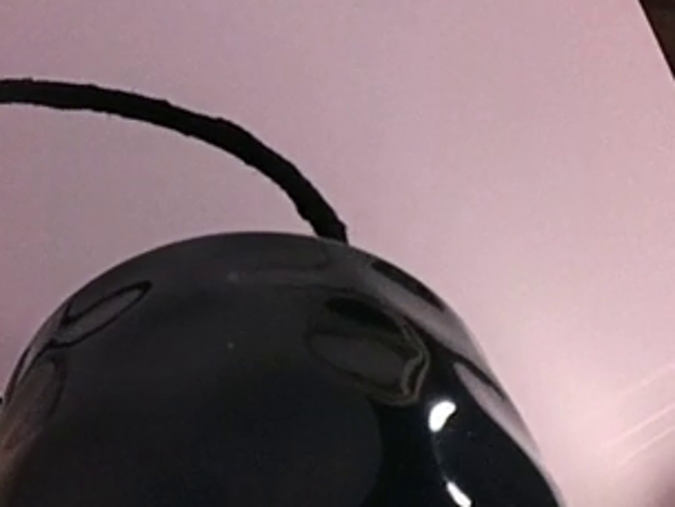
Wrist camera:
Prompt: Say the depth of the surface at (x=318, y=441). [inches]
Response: 3 in or so.

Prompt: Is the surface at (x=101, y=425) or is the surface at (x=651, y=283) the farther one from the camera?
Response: Probably the surface at (x=651, y=283).

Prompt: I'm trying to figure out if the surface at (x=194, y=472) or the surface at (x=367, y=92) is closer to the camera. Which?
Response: The surface at (x=194, y=472), I think.

